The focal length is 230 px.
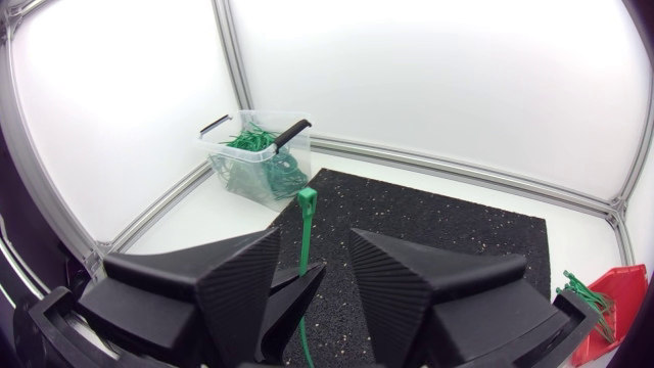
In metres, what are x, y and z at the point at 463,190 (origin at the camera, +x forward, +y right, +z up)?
(0.484, 0.354, -0.044)

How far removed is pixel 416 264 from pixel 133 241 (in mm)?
728

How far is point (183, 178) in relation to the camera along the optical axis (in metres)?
0.659

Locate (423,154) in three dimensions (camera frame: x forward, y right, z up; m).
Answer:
(0.569, 0.280, 0.046)

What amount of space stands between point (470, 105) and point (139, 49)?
87.3 cm

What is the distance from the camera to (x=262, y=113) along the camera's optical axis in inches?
23.91

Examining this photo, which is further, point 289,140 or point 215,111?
point 215,111

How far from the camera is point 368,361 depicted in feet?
0.778

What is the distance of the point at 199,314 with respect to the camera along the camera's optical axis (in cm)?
4.8

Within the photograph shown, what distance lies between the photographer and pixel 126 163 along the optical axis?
49.1cm

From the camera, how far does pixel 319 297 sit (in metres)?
0.336

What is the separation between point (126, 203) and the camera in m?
0.503

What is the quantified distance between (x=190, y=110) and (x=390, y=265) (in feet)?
2.451

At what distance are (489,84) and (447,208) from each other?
297 mm

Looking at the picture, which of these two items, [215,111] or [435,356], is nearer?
[435,356]

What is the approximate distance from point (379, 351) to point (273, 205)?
46.8 centimetres

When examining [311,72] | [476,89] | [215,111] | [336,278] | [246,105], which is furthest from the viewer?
[246,105]

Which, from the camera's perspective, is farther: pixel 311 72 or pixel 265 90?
pixel 265 90

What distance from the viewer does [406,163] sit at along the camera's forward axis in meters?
0.583

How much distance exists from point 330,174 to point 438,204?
11.08 inches

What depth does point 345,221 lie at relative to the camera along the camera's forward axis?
0.464 meters

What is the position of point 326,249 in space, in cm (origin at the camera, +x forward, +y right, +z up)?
(41.4, 1.7, -14.3)

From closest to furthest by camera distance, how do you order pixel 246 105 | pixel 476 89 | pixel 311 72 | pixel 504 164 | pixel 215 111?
1. pixel 476 89
2. pixel 504 164
3. pixel 311 72
4. pixel 215 111
5. pixel 246 105
